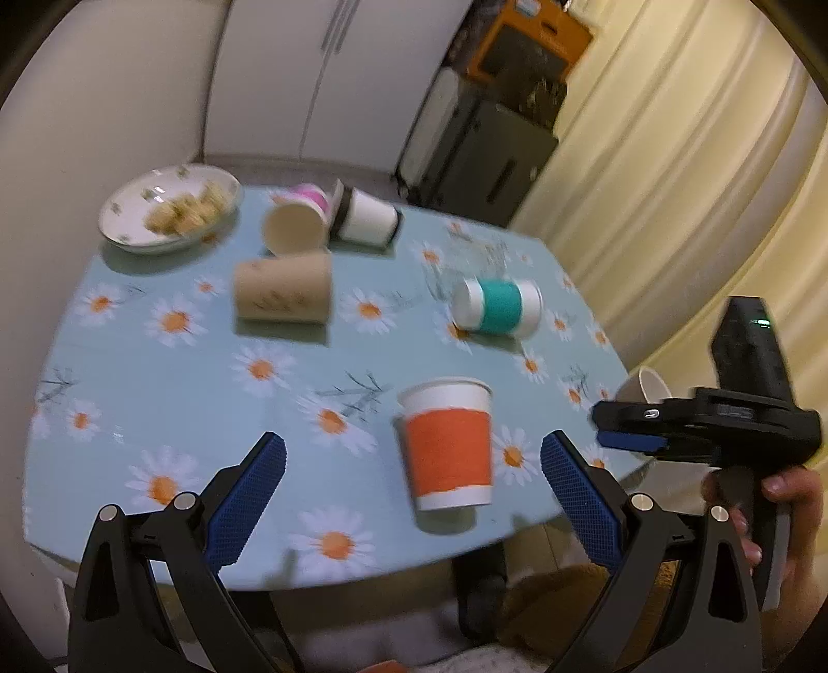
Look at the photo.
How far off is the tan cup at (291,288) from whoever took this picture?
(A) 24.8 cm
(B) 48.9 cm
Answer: A
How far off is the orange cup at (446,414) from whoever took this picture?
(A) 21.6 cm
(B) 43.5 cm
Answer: A
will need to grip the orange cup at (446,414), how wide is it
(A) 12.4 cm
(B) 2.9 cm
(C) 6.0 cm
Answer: C
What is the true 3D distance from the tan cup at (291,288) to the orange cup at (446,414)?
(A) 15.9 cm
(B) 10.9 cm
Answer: A
